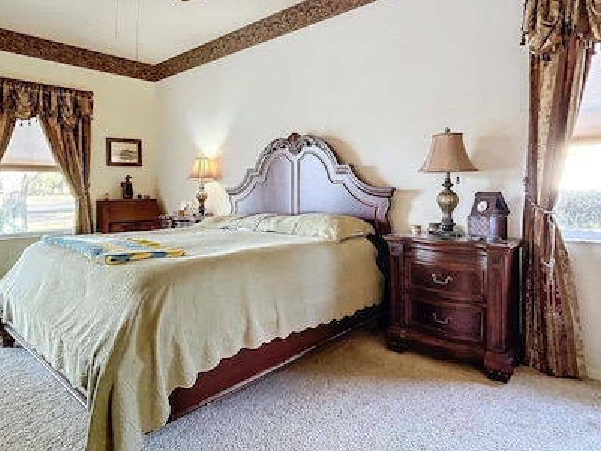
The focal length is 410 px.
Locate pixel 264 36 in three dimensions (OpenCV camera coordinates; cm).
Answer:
(-39, -204, 423)

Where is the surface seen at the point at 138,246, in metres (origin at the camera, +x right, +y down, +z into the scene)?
(-1.00, 0.12, 2.55)

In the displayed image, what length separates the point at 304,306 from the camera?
2617 millimetres

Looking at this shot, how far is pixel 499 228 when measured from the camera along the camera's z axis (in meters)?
2.71

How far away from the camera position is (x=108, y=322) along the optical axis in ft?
6.26

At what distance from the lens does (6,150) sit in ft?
15.1

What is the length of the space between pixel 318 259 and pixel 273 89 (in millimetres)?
2269

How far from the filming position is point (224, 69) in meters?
4.72

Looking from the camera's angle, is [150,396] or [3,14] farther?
[3,14]

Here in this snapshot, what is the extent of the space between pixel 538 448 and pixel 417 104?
2.32 meters

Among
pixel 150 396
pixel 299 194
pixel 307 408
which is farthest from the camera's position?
pixel 299 194

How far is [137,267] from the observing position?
6.80 ft

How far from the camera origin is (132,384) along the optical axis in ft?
5.78

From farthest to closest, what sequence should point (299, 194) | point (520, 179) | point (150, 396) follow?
point (299, 194), point (520, 179), point (150, 396)

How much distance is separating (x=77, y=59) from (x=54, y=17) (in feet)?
3.22

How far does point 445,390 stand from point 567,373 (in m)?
0.78

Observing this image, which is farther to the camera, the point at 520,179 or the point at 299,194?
the point at 299,194

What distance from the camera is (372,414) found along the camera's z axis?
222 centimetres

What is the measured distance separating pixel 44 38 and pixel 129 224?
245cm

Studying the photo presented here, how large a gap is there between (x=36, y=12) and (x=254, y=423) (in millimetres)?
4335

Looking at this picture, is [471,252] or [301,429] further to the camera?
[471,252]

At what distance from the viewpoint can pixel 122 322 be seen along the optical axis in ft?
6.02

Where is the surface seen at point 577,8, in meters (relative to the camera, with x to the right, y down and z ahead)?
(1.63, -1.29, 2.29)
